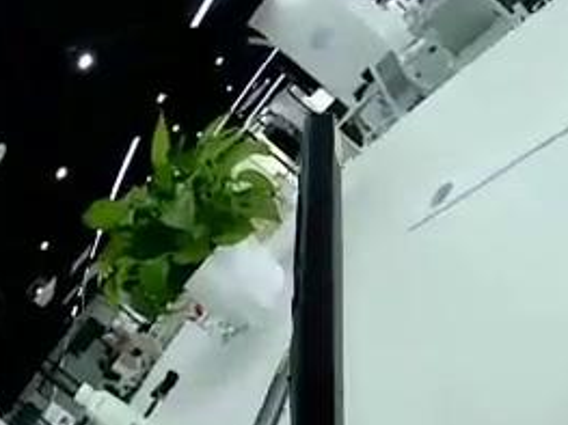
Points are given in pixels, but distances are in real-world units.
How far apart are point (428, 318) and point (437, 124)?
1.648ft

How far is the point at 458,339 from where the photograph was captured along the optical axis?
24.1 cm

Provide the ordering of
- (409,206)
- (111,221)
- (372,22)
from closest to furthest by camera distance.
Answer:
(409,206)
(111,221)
(372,22)

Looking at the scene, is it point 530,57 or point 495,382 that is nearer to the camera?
point 495,382

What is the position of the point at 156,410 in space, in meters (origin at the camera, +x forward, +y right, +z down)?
(0.954, -0.303, 0.450)

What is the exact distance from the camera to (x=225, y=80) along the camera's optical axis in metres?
5.465

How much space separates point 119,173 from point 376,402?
16.504 feet

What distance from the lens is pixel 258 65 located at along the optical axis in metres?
5.543

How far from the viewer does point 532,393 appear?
0.162 m

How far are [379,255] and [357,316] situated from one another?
9.1 centimetres

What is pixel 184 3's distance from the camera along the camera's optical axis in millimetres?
4082

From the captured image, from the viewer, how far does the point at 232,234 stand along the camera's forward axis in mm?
671

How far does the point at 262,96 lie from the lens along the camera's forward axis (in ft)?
18.409

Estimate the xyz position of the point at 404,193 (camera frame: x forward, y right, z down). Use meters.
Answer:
(0.565, 0.152, -0.028)

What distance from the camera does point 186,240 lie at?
64.1 centimetres

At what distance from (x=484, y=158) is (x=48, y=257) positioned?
4974 millimetres

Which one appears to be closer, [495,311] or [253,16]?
[495,311]

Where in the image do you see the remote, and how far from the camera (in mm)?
(318, 326), 107 mm
